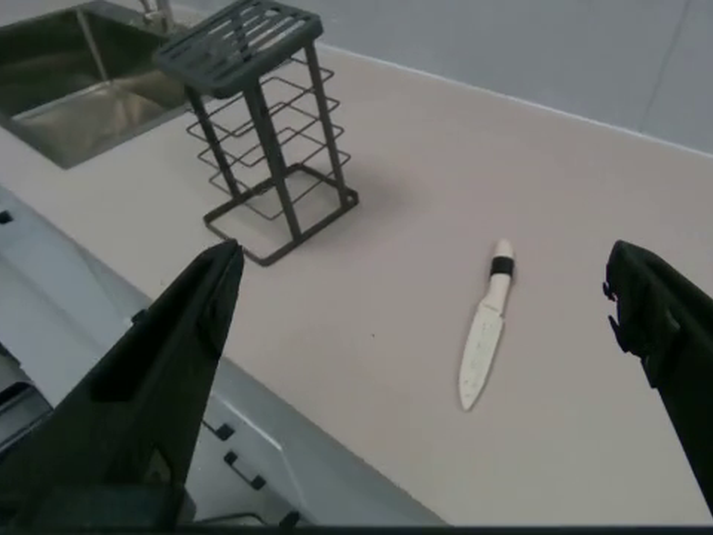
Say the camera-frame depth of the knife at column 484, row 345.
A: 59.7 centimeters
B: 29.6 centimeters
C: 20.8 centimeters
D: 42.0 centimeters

D

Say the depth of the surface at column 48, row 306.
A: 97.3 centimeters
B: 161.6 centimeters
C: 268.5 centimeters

B

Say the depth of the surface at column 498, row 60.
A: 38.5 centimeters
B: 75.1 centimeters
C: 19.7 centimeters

B

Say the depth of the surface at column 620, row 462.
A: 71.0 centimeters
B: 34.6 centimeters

B

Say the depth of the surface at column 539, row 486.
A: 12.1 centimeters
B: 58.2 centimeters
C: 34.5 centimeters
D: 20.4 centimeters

C

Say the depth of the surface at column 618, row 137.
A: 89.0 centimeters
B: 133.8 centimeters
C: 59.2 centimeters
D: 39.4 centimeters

C

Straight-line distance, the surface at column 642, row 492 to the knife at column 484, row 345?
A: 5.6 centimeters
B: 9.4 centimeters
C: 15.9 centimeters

C

